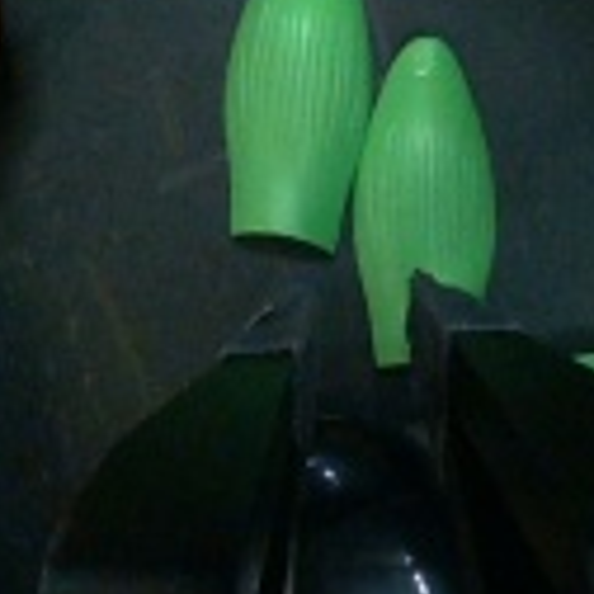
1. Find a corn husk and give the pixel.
(365,124)
